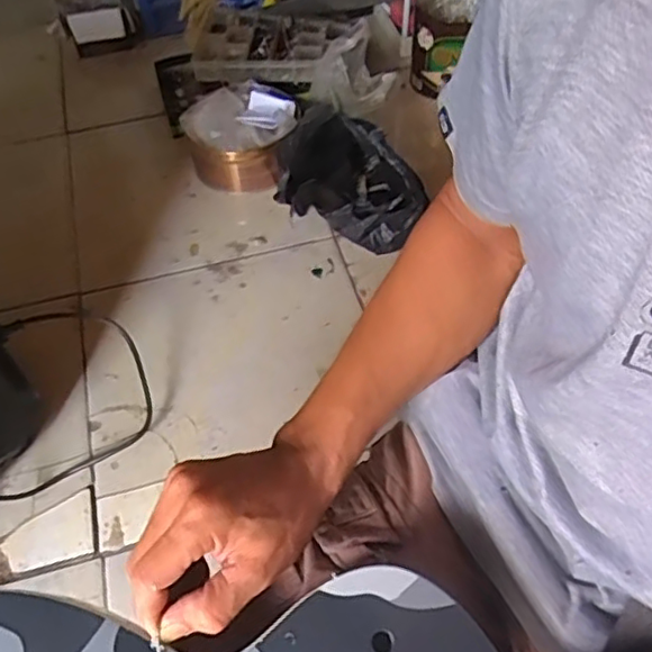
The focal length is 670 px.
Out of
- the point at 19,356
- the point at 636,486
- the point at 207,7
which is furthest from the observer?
the point at 207,7

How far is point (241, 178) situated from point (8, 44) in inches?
27.58

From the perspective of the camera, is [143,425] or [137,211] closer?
[143,425]

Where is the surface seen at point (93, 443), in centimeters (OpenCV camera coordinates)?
(-30.0, 15.2, 86.6)

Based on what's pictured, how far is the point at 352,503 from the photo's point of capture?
0.47 meters

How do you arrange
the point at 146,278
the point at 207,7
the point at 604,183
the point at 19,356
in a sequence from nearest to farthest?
the point at 604,183 → the point at 19,356 → the point at 146,278 → the point at 207,7

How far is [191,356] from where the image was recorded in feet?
3.05

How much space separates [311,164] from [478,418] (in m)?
0.65

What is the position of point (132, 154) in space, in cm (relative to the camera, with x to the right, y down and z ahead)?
(-34.0, -30.1, 117.6)

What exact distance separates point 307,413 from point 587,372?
0.636 ft

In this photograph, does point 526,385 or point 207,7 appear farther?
point 207,7

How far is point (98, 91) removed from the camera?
1348 millimetres

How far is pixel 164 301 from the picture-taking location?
987 mm

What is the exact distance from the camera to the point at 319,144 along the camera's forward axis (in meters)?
0.98

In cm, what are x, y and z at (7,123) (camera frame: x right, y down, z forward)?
(-68.3, -43.5, 143.9)

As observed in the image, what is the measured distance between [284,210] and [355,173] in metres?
0.13

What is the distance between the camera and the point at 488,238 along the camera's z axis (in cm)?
46.5

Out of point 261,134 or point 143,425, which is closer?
point 143,425

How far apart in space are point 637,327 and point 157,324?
775 millimetres

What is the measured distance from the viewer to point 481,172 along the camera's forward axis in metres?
0.39

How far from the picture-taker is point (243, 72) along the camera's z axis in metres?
1.16

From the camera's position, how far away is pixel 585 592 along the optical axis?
16.11 inches

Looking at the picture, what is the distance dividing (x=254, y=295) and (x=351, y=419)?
590 millimetres
